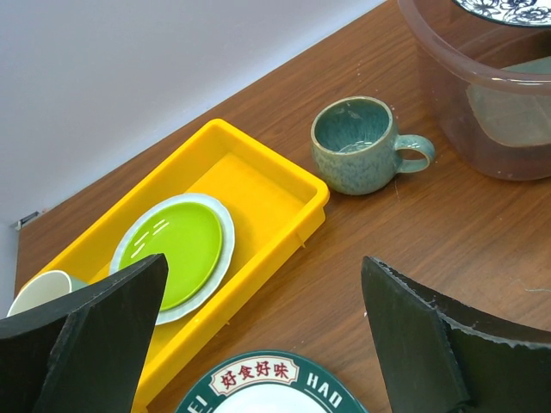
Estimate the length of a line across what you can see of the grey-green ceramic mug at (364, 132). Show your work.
Real size ≈ 11.3 cm
Endpoints: (348, 97), (387, 183)
Size in the image = √((387 - 348)² + (183 - 97)²) = 94 px
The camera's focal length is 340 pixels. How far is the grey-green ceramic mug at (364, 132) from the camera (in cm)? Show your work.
Depth = focal length · real size / size in the image = 340 · 11.3 / 94 = 40.9 cm
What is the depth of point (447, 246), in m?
0.355
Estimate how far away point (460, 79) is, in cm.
29.4
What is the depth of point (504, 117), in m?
0.299
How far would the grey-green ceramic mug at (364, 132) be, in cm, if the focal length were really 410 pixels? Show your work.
Depth = focal length · real size / size in the image = 410 · 11.3 / 94 = 49.3 cm
